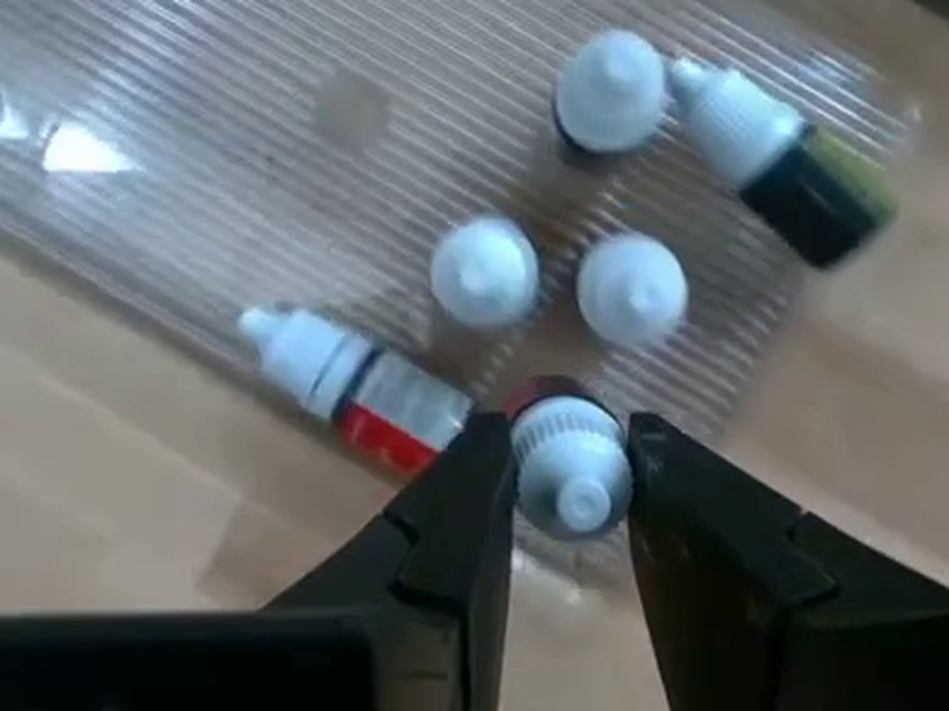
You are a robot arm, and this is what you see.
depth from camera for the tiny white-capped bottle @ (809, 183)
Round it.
Approximately 13 centimetres.
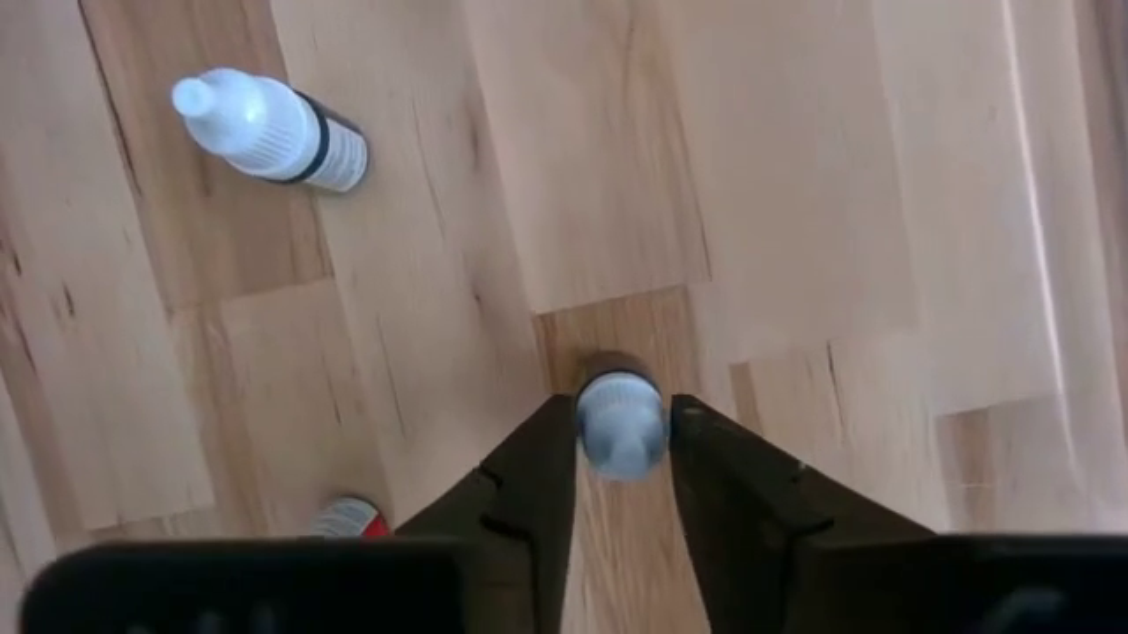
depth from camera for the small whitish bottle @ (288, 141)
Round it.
Approximately 10 centimetres.
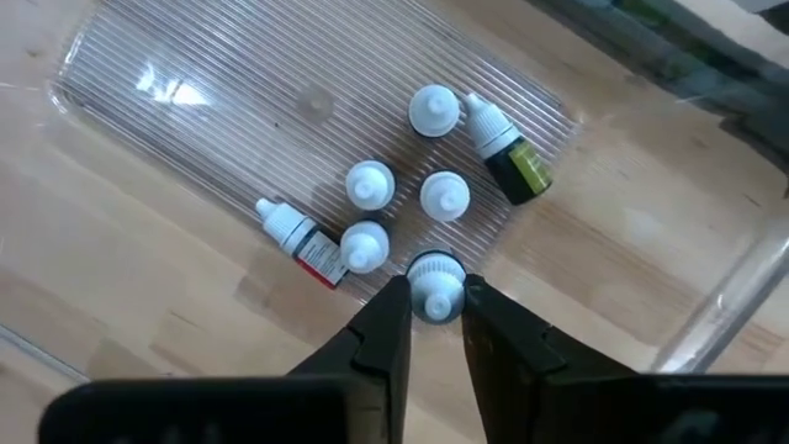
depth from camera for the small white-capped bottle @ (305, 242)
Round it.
Approximately 16 centimetres.
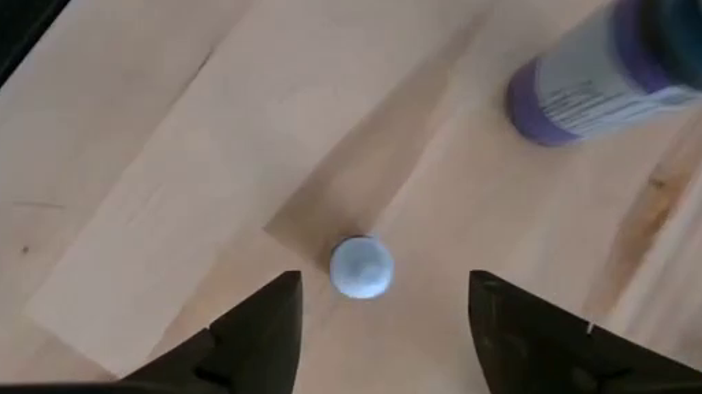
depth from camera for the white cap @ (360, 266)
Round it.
Approximately 13 centimetres.
